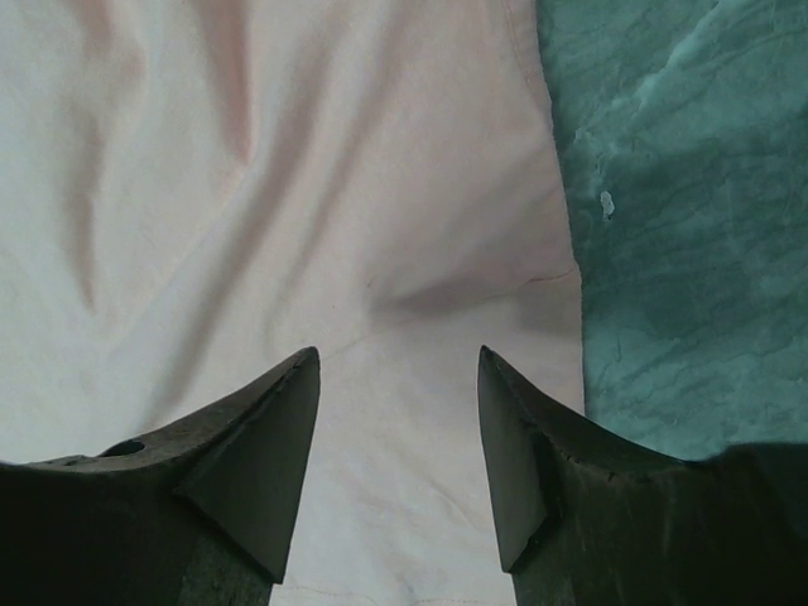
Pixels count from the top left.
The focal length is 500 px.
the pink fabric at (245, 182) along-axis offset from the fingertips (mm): 59
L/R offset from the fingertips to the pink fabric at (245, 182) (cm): left 5.3
